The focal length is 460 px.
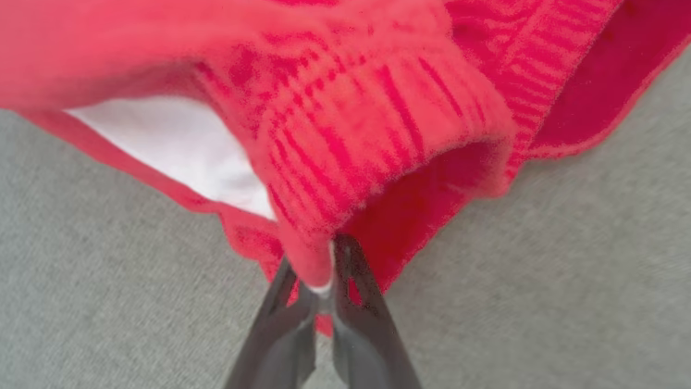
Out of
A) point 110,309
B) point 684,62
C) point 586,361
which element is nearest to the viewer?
point 586,361

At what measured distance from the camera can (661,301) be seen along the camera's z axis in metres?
0.116

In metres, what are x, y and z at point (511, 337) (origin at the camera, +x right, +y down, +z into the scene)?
(0.044, 0.038, 0.122)

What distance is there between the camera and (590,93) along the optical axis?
12.9 centimetres

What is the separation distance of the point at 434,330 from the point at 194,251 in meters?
0.083

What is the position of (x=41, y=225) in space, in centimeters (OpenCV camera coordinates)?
(-12.2, 1.2, 17.8)

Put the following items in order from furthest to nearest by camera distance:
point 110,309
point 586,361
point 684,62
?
point 110,309, point 684,62, point 586,361

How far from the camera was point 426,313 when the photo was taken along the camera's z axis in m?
0.129

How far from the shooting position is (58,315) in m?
0.165

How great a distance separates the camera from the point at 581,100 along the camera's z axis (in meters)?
0.130

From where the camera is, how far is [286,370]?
0.069 m

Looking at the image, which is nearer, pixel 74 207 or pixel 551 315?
pixel 551 315

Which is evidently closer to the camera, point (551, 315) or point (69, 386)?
point (551, 315)

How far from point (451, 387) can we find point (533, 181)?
6.3cm

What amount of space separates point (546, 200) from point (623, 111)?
1.29 inches

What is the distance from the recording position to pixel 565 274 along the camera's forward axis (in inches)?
4.85

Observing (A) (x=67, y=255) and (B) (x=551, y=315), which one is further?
(A) (x=67, y=255)

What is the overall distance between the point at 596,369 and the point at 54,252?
18.7 centimetres

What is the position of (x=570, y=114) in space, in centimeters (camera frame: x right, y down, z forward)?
(6.4, -2.3, 13.1)

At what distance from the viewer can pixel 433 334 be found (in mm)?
127

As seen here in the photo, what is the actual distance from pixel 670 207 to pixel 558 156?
0.104 feet

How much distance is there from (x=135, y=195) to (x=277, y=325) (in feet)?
0.381

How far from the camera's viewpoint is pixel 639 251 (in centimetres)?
12.1
